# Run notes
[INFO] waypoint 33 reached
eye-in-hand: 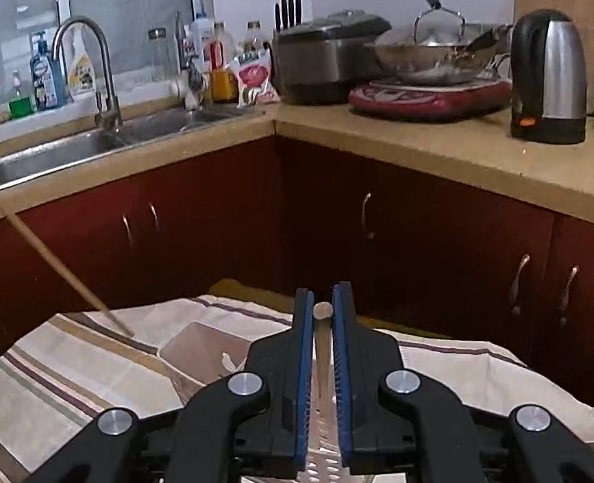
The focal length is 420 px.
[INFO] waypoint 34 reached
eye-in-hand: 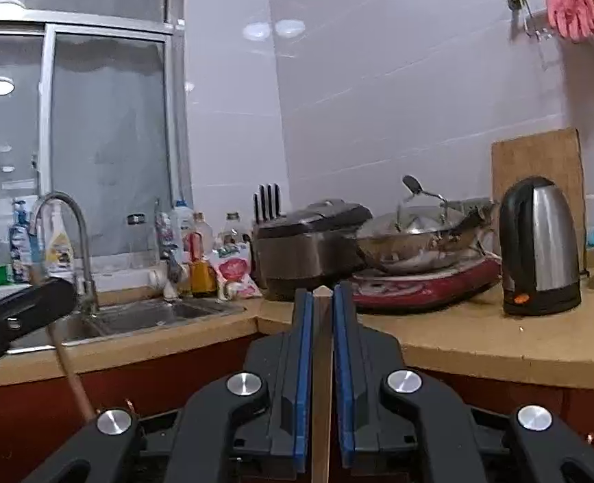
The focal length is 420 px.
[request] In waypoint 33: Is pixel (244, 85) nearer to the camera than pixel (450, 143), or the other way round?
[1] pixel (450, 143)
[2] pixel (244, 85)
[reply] 1
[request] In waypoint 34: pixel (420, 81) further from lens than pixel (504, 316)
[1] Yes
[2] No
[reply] 1
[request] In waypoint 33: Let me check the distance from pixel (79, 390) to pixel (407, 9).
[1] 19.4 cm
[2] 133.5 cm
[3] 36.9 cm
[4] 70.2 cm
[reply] 2
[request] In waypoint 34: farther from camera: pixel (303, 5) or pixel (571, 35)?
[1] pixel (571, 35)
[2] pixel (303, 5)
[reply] 2
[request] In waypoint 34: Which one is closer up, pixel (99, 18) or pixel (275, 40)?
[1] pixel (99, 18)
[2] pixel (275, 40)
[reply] 1
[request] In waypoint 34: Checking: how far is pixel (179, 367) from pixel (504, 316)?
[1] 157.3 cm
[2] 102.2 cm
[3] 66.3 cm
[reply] 3
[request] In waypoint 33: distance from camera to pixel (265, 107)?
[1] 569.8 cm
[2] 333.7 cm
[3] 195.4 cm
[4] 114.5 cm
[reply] 4
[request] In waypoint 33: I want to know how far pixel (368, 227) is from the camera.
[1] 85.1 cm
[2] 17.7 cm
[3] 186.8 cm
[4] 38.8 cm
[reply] 1
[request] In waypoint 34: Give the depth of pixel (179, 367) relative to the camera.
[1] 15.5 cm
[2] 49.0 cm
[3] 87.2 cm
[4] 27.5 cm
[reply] 3
